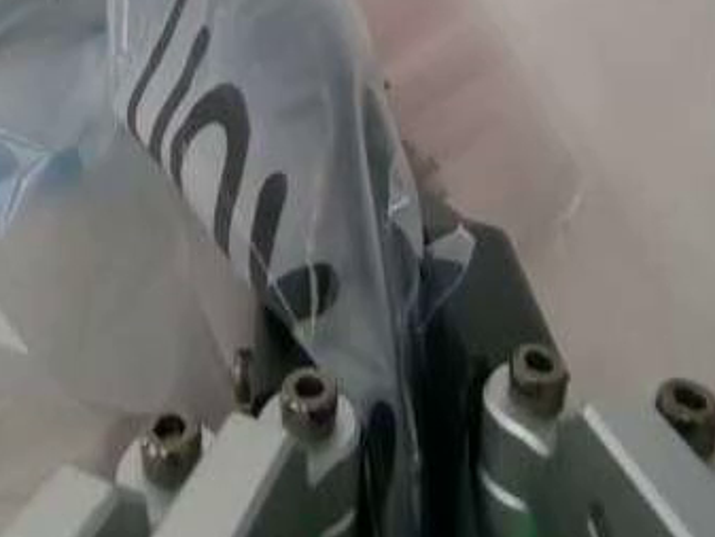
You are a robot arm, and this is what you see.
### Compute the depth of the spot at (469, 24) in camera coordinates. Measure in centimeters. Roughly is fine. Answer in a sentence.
Looking through the camera, the spot at (469, 24) is about 34 cm away.

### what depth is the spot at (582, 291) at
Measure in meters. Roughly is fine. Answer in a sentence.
In this image, the depth of the spot at (582, 291) is roughly 0.44 m.

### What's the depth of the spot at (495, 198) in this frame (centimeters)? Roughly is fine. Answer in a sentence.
From the viewpoint of this photo, the spot at (495, 198) is 39 cm away.

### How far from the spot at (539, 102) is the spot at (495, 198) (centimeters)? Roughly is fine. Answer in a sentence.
The vector from the spot at (495, 198) to the spot at (539, 102) has a length of 5 cm.

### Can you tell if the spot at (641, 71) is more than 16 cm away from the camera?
yep

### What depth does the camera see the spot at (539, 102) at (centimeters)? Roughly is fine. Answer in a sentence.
The range from the camera to the spot at (539, 102) is 36 cm.

